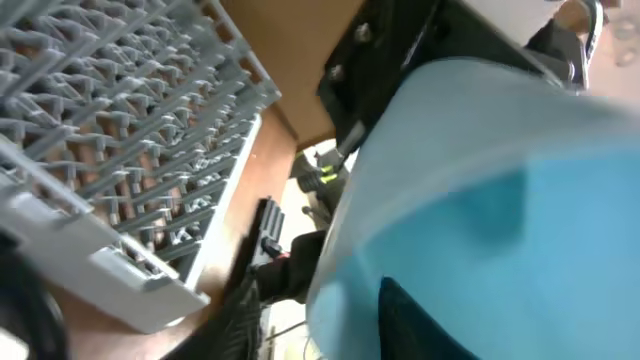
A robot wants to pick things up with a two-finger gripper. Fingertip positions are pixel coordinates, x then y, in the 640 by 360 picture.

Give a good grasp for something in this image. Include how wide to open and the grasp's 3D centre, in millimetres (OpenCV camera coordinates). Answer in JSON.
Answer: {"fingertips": [[75, 99], [104, 121]], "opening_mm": 36, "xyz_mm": [-266, -81, 371]}

